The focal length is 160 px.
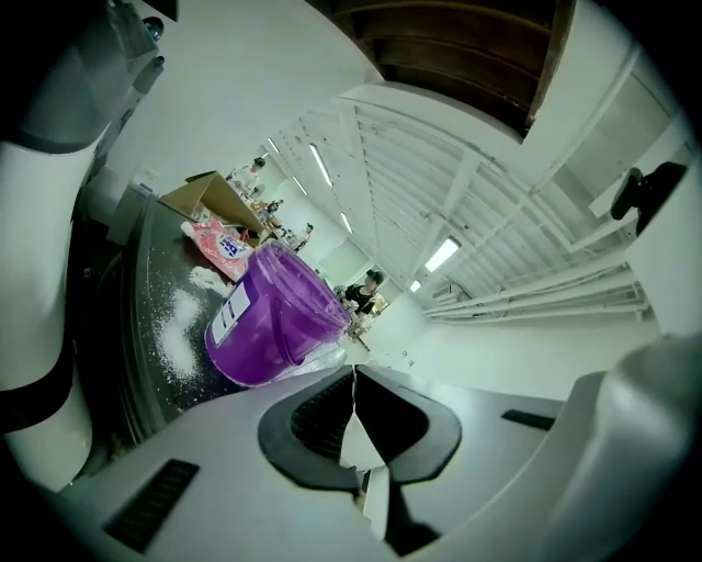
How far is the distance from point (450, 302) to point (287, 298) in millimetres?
3812

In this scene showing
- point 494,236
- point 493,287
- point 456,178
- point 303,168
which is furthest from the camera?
point 303,168

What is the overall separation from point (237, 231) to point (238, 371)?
40.81 inches

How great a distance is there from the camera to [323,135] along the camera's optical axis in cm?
248.9

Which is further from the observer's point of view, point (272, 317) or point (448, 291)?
point (448, 291)

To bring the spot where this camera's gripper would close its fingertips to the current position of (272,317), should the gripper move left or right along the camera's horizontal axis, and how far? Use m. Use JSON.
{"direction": "left", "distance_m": 0.085}

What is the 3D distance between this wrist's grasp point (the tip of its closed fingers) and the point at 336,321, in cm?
8.4

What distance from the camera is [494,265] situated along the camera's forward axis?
1.767 m

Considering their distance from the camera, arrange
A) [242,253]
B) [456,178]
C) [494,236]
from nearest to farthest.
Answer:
[242,253], [456,178], [494,236]

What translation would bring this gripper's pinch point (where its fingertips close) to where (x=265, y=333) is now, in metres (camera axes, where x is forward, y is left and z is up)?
(0.051, 0.097, 0.001)

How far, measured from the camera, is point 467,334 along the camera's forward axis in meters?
2.496

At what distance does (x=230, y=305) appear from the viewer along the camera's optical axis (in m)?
0.171

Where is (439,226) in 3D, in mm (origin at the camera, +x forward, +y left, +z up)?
(1945, -1166, 743)

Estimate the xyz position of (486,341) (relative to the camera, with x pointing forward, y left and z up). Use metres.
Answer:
(1.848, -1.899, -0.814)

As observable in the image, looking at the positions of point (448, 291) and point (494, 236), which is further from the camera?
point (448, 291)

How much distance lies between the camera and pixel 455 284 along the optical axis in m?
2.950

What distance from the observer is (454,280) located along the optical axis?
2.922 meters

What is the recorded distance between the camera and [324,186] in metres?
4.028

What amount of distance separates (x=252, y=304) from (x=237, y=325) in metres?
0.036

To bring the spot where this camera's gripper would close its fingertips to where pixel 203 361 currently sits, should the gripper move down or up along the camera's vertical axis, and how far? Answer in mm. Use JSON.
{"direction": "down", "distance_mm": 46}

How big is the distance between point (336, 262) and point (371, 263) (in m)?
1.054

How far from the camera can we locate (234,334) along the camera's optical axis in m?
0.165

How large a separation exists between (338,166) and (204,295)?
12.541 feet

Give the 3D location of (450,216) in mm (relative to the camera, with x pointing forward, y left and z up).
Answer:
(1827, -1271, 847)

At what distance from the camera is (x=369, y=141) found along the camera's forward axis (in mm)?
1950

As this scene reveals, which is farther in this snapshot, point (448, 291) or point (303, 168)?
point (303, 168)

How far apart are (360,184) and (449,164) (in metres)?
2.109
